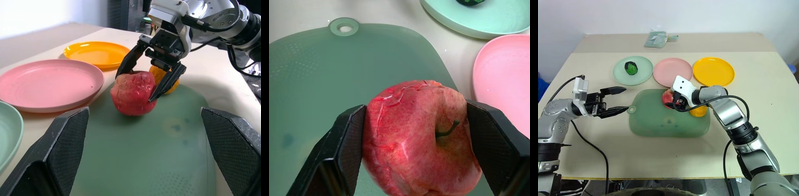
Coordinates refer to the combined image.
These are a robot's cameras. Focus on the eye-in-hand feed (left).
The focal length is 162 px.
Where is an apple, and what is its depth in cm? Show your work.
Pixel: (134, 93)
Opposite edges: (130, 73), (137, 115)
Size in pixels = sqrt((137 - 130)**2 + (115 - 73)**2) = 43 px
True size ~ 6.6 cm
Distance from the camera = focal length * true size / size in pixels = 162 * 6.6 / 43 = 24.9 cm
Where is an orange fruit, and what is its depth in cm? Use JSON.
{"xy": [156, 72], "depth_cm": 31.5}
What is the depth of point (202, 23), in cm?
19.4
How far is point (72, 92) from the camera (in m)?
0.315
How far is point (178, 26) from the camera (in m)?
0.211
